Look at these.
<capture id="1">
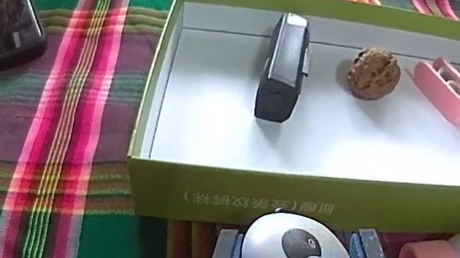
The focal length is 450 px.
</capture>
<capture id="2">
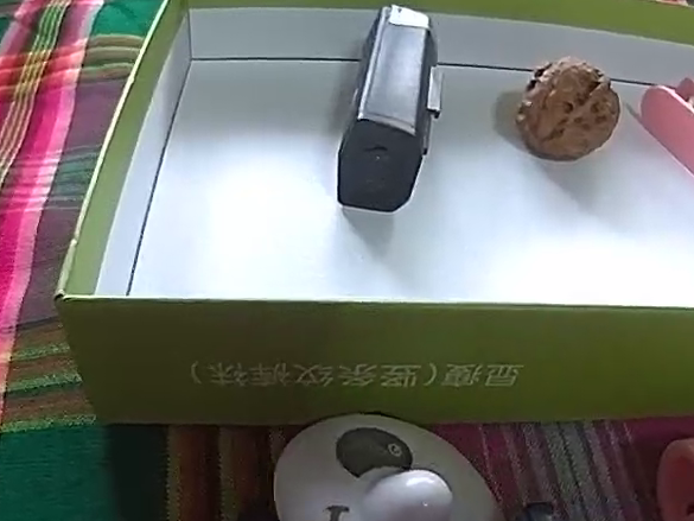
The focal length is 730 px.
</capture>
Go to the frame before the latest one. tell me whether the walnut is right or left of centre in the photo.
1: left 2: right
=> 2
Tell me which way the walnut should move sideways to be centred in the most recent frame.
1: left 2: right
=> 1
